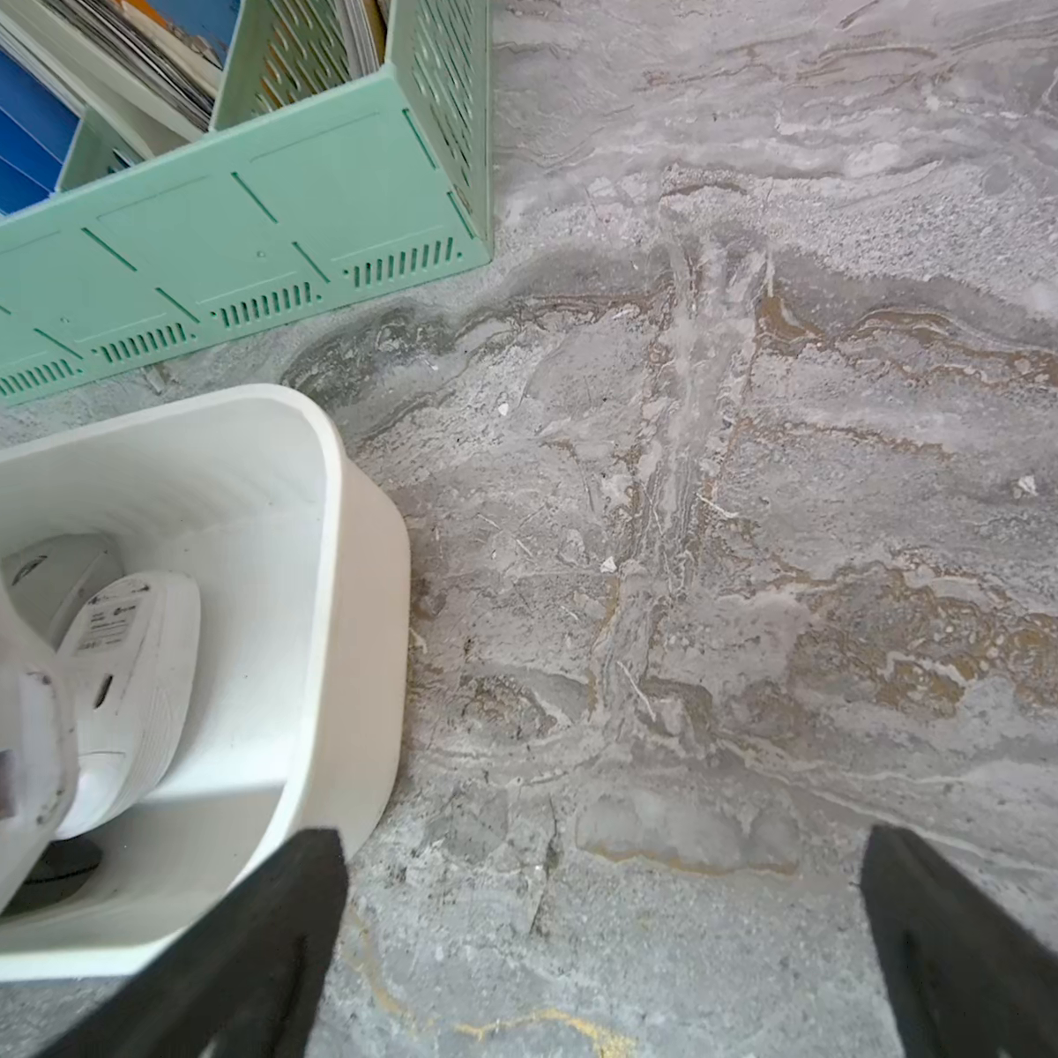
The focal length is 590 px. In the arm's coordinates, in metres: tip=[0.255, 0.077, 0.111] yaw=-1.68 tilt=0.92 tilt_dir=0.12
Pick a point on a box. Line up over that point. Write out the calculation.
Box: pixel (336, 475)
Spot straight below the gripper: (703, 835)
Gap right in the image ≈ -0.101 m
Gap up in the image ≈ 0.096 m
Image right, in the arm's axes = (cos(yaw), sin(yaw)) = (cos(-1.68), sin(-1.68)) = (-0.109, -0.994)
Image up, in the arm's axes = (-sin(yaw), cos(yaw)) = (0.994, -0.109)
Move = gap right × image right + gap up × image up = -0.101 × (-0.109, -0.994) + 0.096 × (0.994, -0.109) = (0.106, 0.090) m
Goal = tip + move = (0.255, 0.077) + (0.106, 0.090) = (0.361, 0.167) m
Distance to move = √(0.106² + 0.090²) = 0.139 m
Lined up to begin with (within 0.02 m)? 0.139 ≥ 0.02, so no
